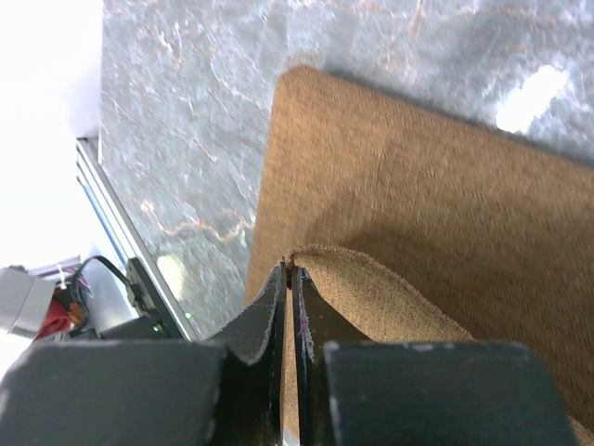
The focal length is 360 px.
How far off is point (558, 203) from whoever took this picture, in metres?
Approximately 0.109 metres
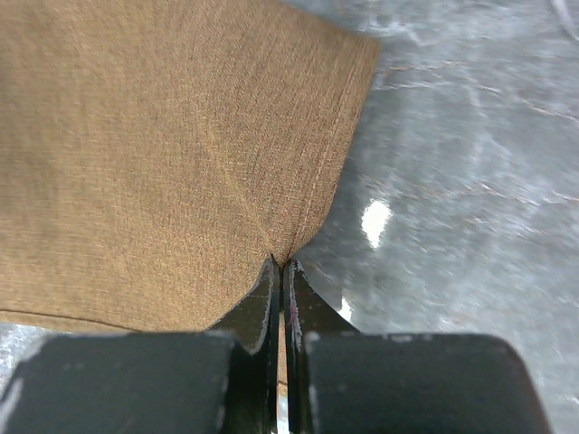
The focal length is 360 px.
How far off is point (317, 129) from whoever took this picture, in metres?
Approximately 0.190 metres
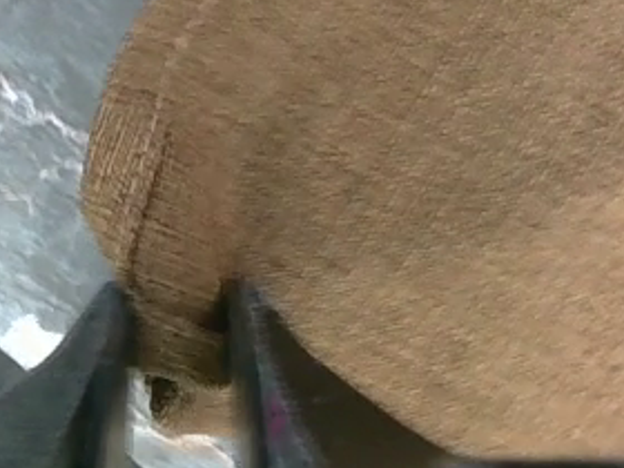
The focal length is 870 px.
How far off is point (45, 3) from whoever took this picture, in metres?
Approximately 0.130 metres
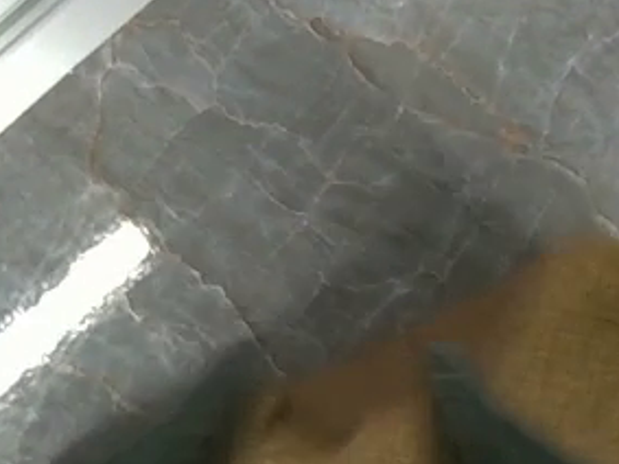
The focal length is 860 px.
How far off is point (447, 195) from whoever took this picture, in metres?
Approximately 0.263 metres
